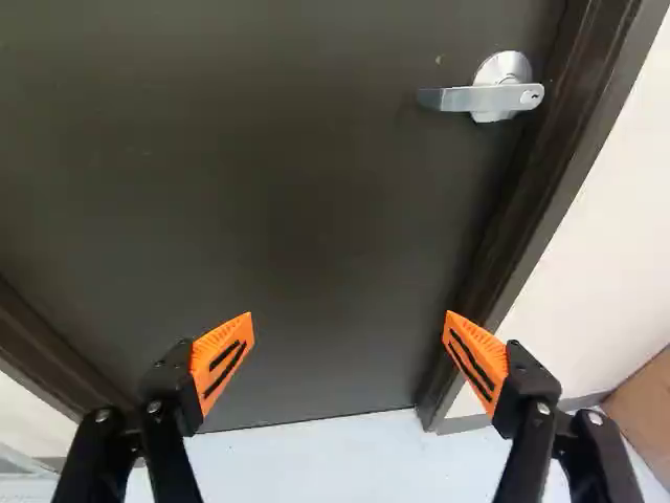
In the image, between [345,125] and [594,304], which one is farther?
[594,304]

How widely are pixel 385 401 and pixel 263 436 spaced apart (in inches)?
18.02

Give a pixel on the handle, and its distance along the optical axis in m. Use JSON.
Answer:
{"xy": [471, 99], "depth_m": 0.281}

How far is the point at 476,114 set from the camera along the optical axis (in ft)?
1.134

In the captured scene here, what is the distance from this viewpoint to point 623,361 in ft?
2.685

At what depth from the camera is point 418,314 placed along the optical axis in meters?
0.620

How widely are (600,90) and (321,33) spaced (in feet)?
1.068

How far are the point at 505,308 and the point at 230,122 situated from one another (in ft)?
1.910

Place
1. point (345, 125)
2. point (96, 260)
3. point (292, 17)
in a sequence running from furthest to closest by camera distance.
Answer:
point (96, 260) > point (345, 125) > point (292, 17)

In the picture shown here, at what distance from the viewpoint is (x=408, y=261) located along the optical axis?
20.09 inches

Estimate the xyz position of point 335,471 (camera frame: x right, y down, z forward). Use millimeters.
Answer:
(-29, 686, 816)

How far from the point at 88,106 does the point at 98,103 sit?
15mm

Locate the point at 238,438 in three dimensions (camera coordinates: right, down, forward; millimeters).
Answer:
(-380, 631, 888)

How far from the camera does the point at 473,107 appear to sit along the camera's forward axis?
28.6 cm

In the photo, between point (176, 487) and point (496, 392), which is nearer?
point (176, 487)

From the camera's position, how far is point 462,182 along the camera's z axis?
0.417m

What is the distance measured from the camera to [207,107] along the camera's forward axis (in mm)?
315

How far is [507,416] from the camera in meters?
0.113
